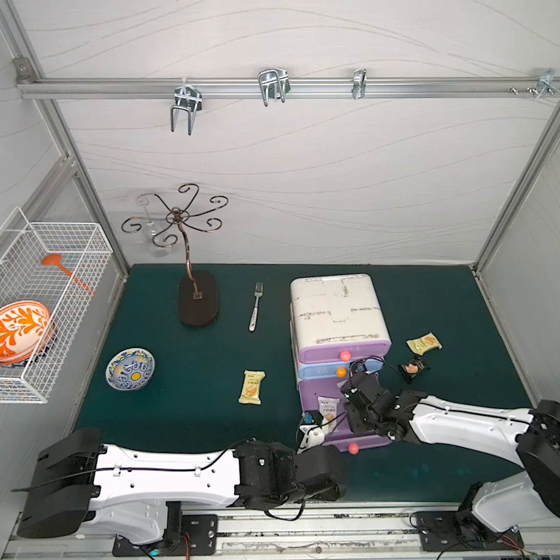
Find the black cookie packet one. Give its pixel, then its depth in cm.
(408, 372), 98.4 cm
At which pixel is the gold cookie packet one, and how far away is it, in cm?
(251, 385), 94.8 cm
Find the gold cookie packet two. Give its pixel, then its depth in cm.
(420, 346), 103.1 cm
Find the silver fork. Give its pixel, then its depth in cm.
(258, 291), 116.2 cm
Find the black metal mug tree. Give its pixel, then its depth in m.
(197, 295), 1.129 m
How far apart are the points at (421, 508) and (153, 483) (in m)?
0.586
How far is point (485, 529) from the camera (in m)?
0.643
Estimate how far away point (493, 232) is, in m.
1.154
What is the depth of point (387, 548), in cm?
74.6
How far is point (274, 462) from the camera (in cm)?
55.4
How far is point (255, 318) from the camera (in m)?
1.094
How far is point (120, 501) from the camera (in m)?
0.424
